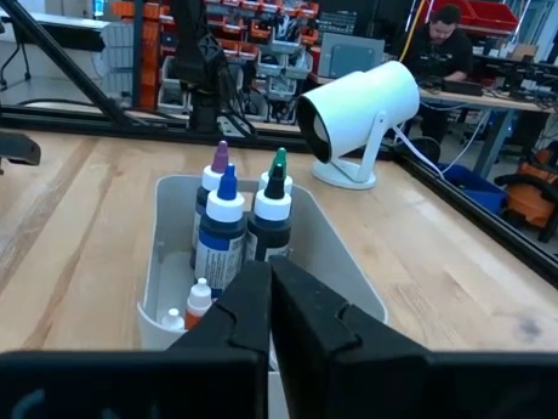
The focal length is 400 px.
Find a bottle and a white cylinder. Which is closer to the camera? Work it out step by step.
Bottle: pixel (223, 224), depth ≈ 29.1 cm
White cylinder: pixel (340, 107), depth ≈ 53.7 cm
Comparison: 29.1 < 53.7
Answer: bottle
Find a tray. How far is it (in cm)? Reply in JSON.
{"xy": [320, 255], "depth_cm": 32.0}
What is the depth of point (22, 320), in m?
0.29
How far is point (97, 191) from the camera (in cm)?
48.7
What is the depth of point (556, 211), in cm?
236.6
